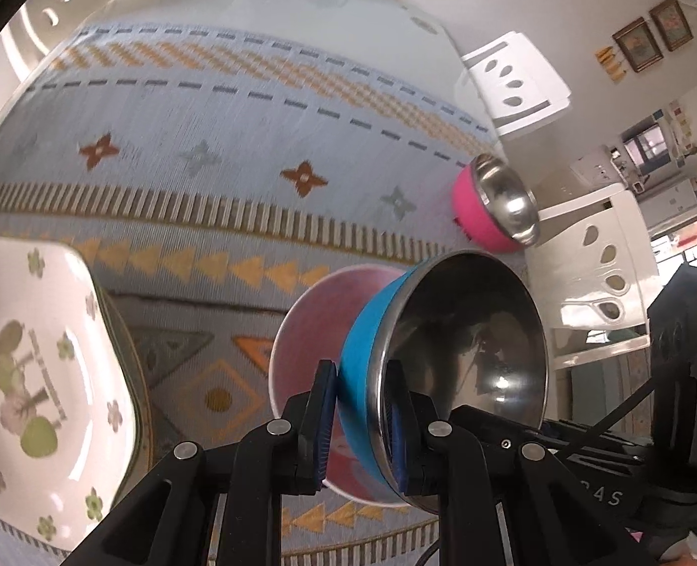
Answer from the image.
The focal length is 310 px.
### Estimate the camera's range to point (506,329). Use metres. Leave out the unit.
0.164

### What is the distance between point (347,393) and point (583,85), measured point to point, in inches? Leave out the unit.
57.8

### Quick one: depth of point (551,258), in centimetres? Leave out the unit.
60.0

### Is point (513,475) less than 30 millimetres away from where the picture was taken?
No

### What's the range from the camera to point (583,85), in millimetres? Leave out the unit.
785

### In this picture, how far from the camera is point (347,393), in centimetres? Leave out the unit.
10.8

